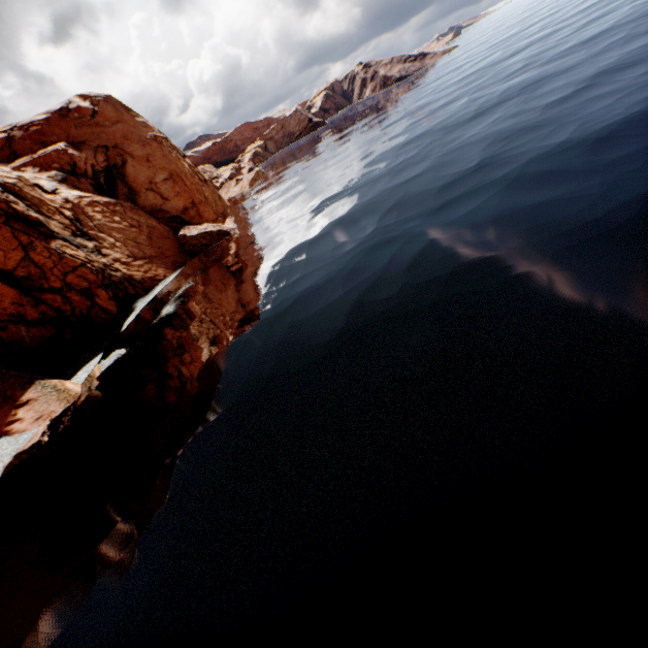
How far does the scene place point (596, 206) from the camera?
1169 centimetres

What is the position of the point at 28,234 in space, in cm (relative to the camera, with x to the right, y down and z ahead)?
(-2232, -671, 2476)

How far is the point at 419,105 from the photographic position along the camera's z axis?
47740 mm

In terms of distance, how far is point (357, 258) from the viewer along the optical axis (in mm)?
17067

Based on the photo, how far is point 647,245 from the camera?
9.37 m

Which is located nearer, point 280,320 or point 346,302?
point 346,302

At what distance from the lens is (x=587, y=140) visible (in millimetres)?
15845

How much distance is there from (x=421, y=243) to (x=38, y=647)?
1788cm

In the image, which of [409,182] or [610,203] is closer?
[610,203]

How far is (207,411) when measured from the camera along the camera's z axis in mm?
12526

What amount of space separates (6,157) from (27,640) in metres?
46.1

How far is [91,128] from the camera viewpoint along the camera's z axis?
3725 cm

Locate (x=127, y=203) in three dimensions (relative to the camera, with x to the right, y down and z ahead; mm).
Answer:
(-20921, -12756, 34960)

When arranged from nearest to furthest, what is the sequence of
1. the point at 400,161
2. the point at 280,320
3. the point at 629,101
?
1. the point at 280,320
2. the point at 629,101
3. the point at 400,161

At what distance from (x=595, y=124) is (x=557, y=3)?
9163cm

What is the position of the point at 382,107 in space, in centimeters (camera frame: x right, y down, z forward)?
(1201, -4454, 6811)

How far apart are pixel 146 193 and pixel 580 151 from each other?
41827mm

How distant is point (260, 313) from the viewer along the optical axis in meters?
17.1

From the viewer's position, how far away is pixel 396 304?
12.4m

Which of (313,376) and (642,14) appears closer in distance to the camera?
(313,376)

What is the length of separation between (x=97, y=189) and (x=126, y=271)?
12260 mm

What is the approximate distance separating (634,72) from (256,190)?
1855 inches

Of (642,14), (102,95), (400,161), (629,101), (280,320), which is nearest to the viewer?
(280,320)
